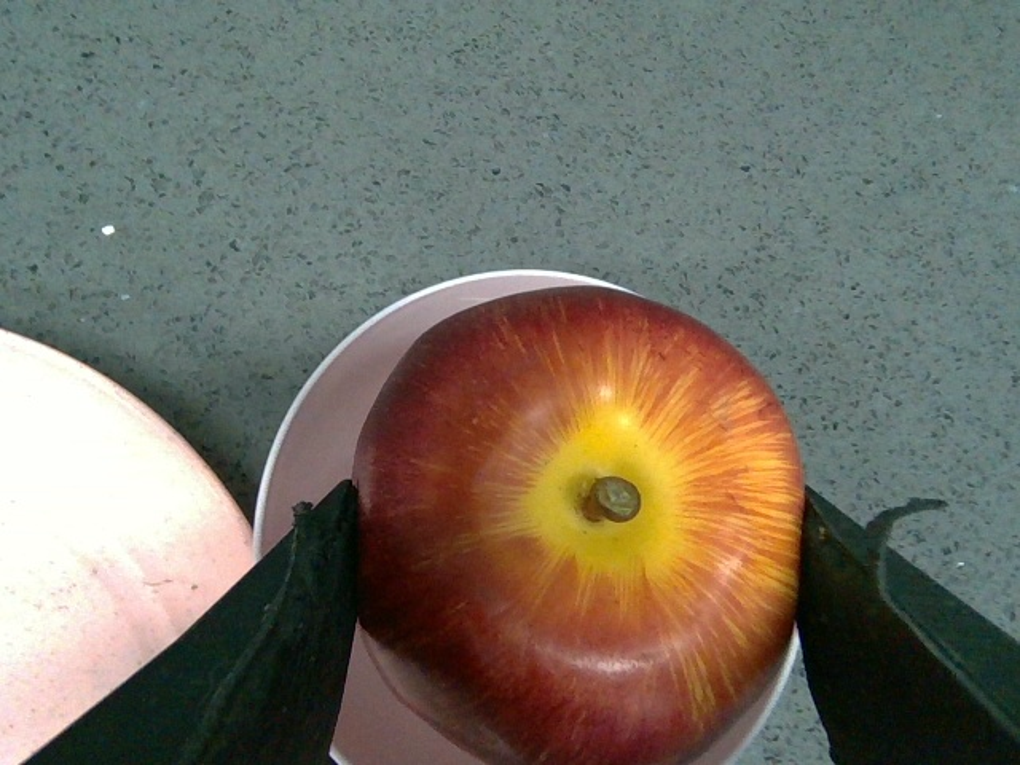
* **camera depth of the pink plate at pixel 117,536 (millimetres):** 153
